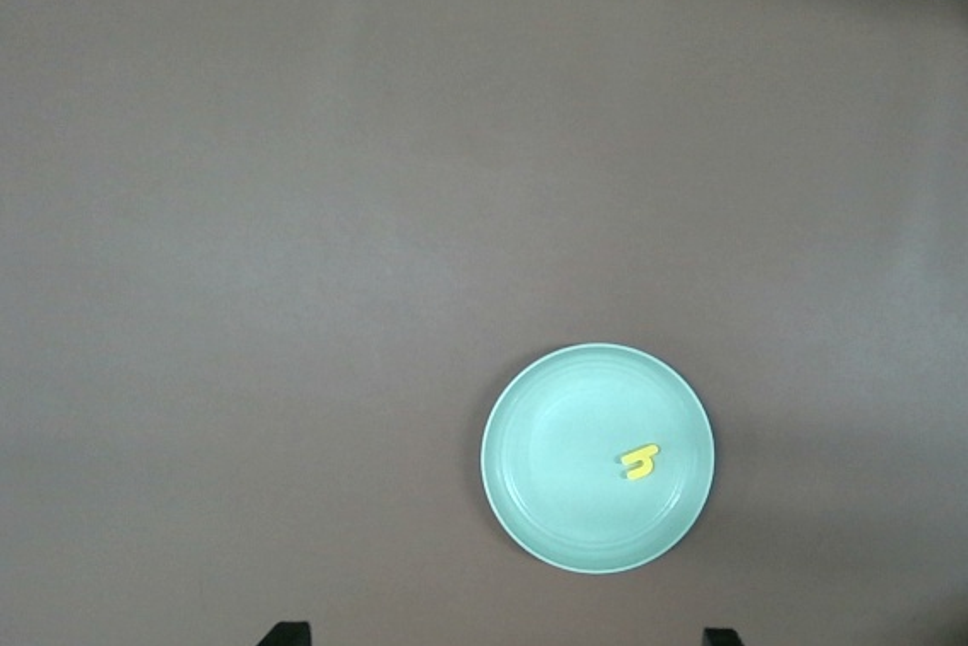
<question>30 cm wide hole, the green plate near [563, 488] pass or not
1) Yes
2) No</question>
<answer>1</answer>
